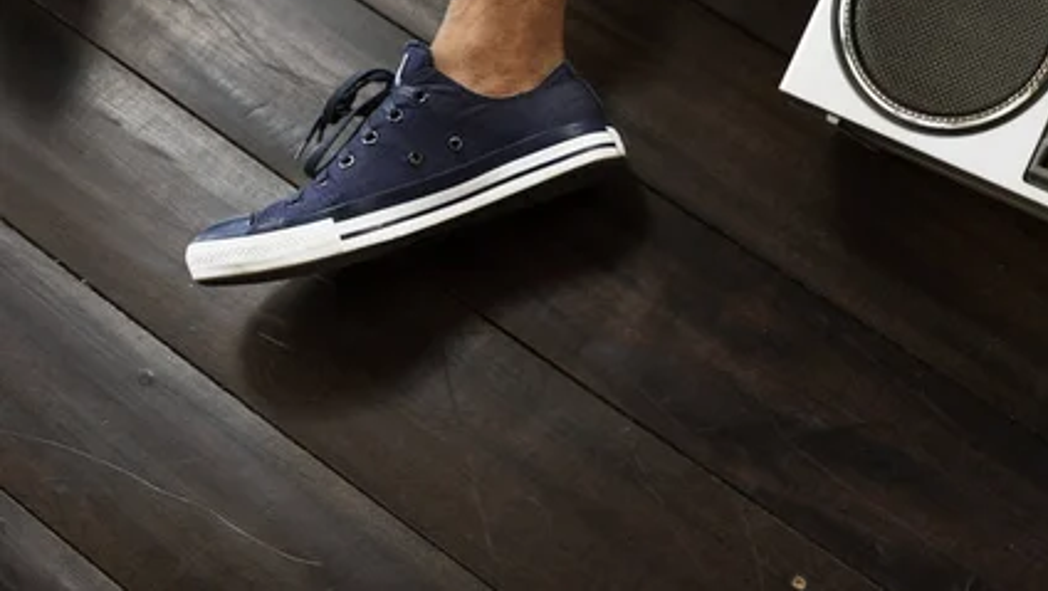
(1) The navy blue sneaker at 414,166 — how wide is it in reality? In m, please. Return JSON.
Solution: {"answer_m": 0.11}
(2) Where along the depth axis is the navy blue sneaker at 414,166, counting from the camera? In m, please. Return JSON.
Solution: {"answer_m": 1.55}
(3) Compute the real length of the navy blue sneaker at 414,166. In m, please. Return JSON.
Solution: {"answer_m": 0.28}
(4) So how long's the white rubber sole at 399,218? In m, please. Return JSON.
Solution: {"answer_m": 0.29}
(5) What distance is the white rubber sole at 399,218 from the camera at? In m, please. Return JSON.
Solution: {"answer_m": 1.55}
